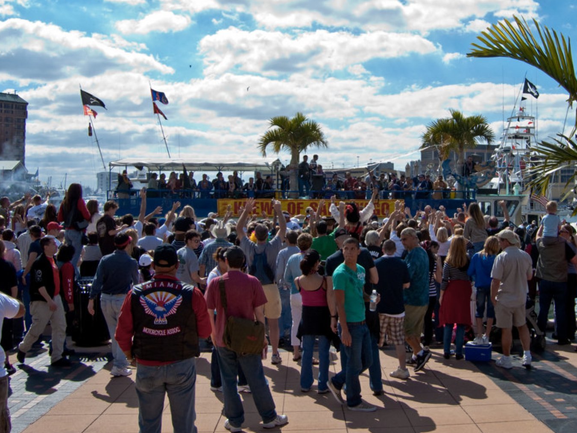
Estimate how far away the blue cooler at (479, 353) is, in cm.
803.9
